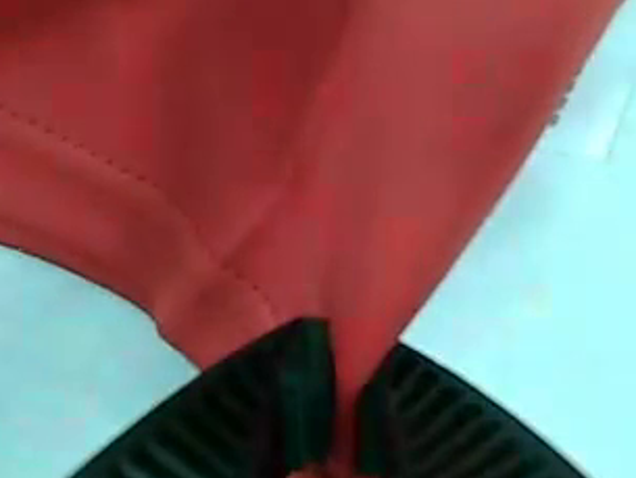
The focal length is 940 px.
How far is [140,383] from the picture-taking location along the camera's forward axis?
175 mm

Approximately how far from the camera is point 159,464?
10.1 cm

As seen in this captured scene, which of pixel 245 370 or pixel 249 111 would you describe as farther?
pixel 249 111

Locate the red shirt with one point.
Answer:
[345, 32]

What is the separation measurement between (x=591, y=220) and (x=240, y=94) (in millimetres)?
61

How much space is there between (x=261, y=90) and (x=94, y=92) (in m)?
0.027

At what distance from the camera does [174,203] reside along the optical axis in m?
0.156

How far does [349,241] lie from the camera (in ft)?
0.442

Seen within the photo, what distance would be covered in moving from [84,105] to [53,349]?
48 millimetres

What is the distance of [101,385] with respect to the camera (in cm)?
17.6

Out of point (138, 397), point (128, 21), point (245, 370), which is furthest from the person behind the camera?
point (138, 397)

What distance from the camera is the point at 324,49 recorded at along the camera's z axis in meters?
0.139

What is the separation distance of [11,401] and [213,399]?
0.080 m

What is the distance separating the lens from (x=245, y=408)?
0.113 meters

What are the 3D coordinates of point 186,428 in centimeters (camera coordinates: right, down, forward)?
(-1.5, 2.1, 10.7)

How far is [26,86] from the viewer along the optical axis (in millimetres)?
151

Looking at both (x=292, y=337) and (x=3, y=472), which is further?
(x=3, y=472)

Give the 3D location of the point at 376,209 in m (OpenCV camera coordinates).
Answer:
(0.008, -0.004, 0.131)
